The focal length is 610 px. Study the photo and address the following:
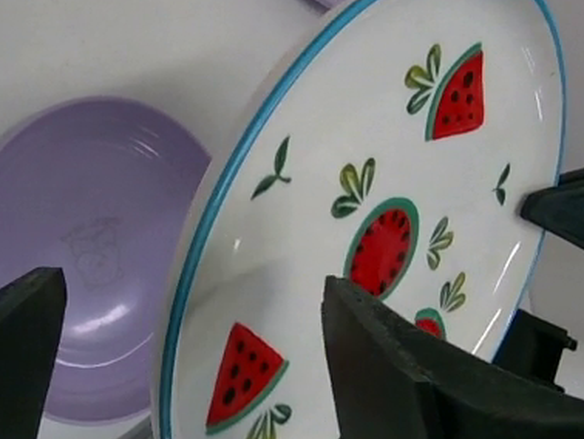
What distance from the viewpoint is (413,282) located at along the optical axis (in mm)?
246

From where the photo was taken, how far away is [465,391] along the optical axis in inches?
3.13

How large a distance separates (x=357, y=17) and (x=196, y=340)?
0.092 metres

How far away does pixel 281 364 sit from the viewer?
19.2cm

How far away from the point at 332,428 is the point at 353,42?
138mm

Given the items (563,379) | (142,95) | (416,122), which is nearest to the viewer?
(416,122)

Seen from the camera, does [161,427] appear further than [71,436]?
No

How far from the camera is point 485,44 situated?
0.214 meters

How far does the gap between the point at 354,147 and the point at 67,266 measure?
24.2 centimetres

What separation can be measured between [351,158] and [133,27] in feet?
0.889

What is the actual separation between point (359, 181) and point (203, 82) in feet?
0.921

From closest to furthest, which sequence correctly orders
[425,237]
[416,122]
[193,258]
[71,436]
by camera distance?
[193,258] → [416,122] → [425,237] → [71,436]

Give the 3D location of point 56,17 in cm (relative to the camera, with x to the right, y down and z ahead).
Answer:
(-14.5, -12.5, 35.7)

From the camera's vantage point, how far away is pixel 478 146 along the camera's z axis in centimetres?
24.3

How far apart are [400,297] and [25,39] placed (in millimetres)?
262

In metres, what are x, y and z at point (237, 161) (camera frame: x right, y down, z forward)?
(-0.013, -0.013, 0.139)

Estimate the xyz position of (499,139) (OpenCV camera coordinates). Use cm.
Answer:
(8.1, -3.1, 25.0)

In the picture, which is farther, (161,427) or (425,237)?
(425,237)

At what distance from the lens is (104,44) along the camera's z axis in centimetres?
38.4

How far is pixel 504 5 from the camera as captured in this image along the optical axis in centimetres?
20.6

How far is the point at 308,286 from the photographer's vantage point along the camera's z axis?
192mm

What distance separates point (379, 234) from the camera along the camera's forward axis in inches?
8.53

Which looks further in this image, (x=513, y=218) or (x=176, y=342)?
(x=513, y=218)
